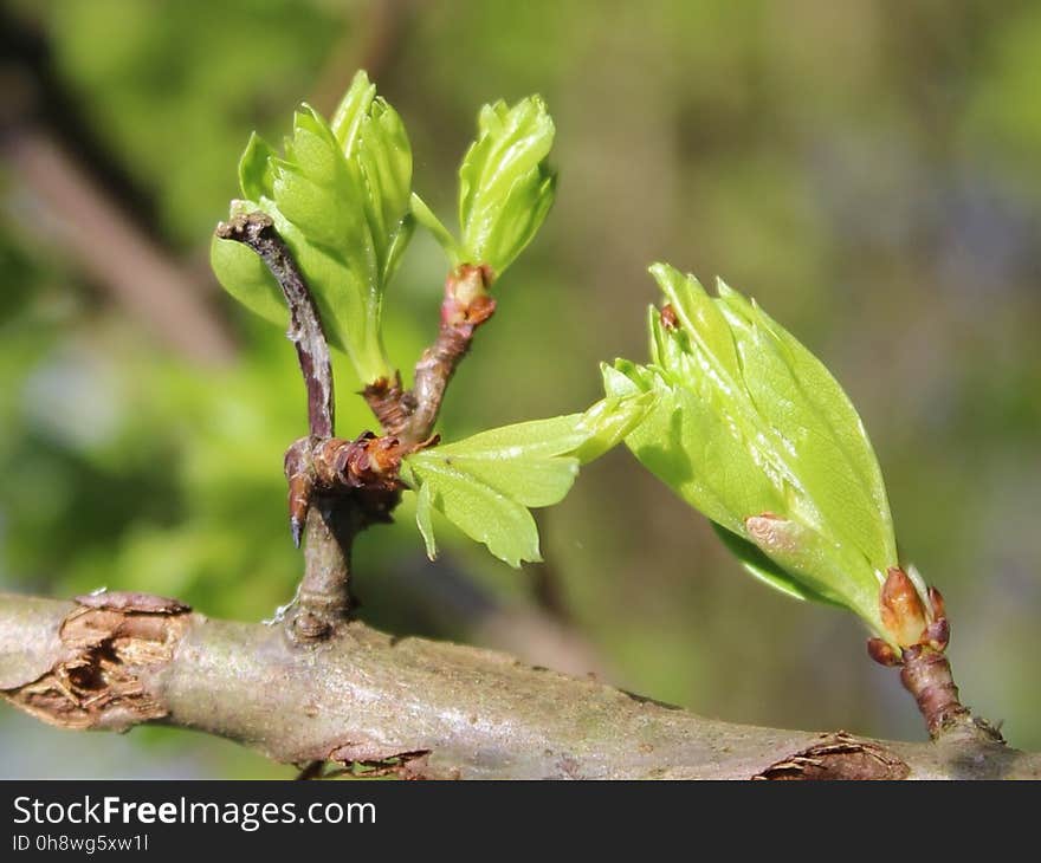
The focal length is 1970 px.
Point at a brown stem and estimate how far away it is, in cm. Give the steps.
Position in the image: (302, 475)
Opposite edges: (263, 213), (334, 628)
Apparent span = √((334 - 263)² + (628 - 213)²) = 421 px
Real span ≈ 2.1 cm
Depth = focal length × real span / apparent span = 1970 × 2.1 / 421 = 9.8 cm
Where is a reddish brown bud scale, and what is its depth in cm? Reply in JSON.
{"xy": [902, 608], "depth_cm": 9.7}
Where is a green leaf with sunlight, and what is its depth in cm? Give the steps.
Position in the image: (761, 445)
Opposite edges: (651, 271), (885, 636)
Apparent span = √((885 - 651)² + (636 - 271)²) = 434 px
Real span ≈ 2.1 cm
Depth = focal length × real span / apparent span = 1970 × 2.1 / 434 = 9.5 cm
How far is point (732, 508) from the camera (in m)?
0.096
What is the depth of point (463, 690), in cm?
9.5
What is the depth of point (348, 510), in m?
0.098
